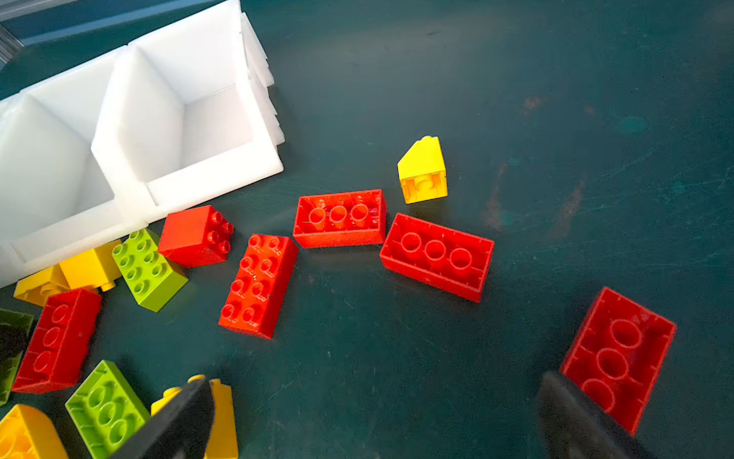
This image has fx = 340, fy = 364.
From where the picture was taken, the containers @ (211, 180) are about 27.5 centimeters away.
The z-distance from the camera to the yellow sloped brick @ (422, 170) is 23.4 centimeters.
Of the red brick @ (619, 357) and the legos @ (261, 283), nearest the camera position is the red brick.
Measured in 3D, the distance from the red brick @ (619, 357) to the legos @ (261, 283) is 20.4 centimeters.
